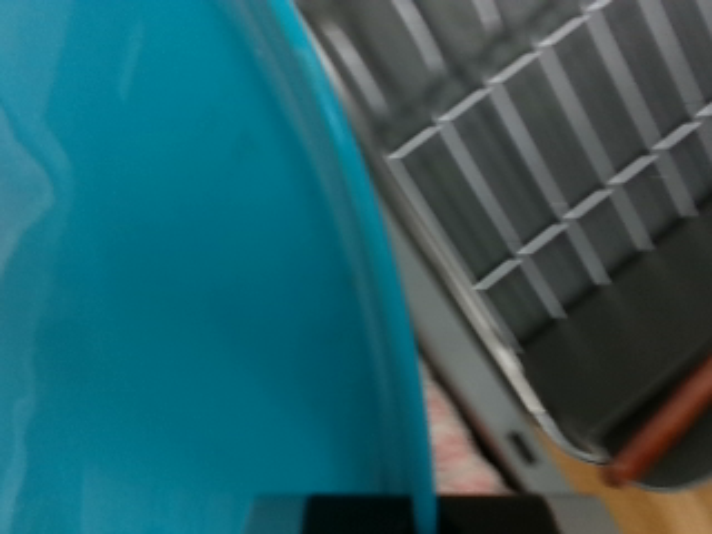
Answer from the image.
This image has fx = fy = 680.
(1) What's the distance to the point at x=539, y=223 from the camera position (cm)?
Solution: 36.7 centimeters.
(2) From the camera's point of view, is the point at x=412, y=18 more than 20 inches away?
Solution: Nope.
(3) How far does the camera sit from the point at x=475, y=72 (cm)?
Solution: 34.6 centimeters.
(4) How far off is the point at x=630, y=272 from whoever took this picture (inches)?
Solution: 14.4 inches.
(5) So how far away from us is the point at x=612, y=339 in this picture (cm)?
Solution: 31.9 centimeters.
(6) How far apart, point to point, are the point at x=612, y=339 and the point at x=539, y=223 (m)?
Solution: 0.078 meters.
